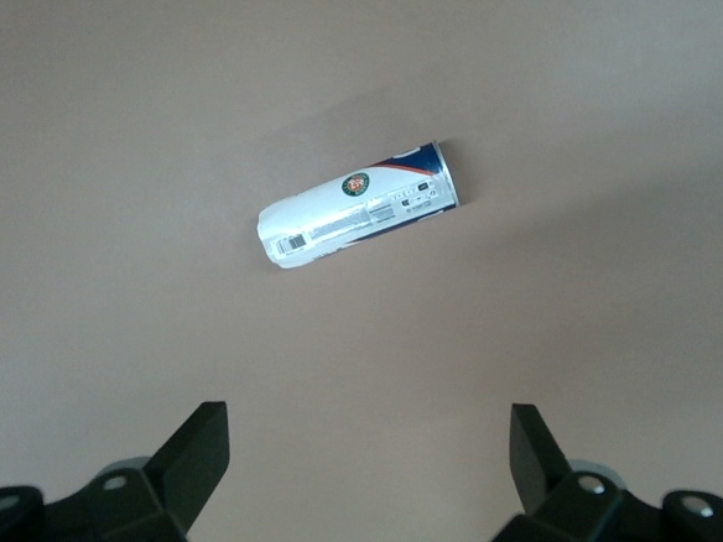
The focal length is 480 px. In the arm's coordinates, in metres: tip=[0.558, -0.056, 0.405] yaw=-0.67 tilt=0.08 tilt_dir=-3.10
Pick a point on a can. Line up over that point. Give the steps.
Can: at (402, 189)
Spot straight below the gripper: (412, 255)
Offset right in the image ≈ -0.005 m
Offset up in the image ≈ 0.077 m
Image right, in the arm's axes = (cos(yaw), sin(yaw)) = (cos(-0.67), sin(-0.67)) = (0.784, -0.621)
Image up, in the arm's axes = (-sin(yaw), cos(yaw)) = (0.621, 0.784)
Move = offset right × image right + offset up × image up = -0.005 × (0.784, -0.621) + 0.077 × (0.621, 0.784) = (0.044, 0.063) m
Target = tip + move = (0.558, -0.056) + (0.044, 0.063) = (0.602, 0.007) m
Distance to move = √(0.044² + 0.063²) = 0.077 m
Already lined up (within 0.02 m)? 0.077 ≥ 0.02, so no
